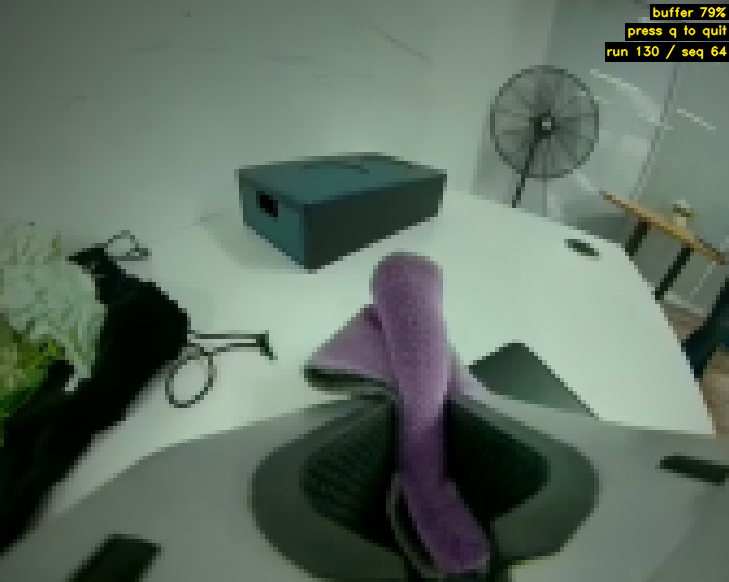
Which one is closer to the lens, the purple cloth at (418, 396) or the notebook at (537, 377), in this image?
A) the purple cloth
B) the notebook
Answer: A
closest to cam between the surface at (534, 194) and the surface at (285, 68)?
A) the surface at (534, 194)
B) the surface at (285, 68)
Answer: B
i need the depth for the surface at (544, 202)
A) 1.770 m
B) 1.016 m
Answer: A
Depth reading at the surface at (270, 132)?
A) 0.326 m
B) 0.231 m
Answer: A
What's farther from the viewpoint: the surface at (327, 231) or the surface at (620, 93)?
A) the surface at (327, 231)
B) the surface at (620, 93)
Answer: B
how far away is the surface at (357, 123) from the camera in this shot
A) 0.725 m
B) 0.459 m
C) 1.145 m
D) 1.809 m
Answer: B
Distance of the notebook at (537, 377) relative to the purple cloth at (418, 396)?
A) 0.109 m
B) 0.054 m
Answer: A
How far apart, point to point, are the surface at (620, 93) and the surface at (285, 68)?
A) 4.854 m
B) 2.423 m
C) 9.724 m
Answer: B
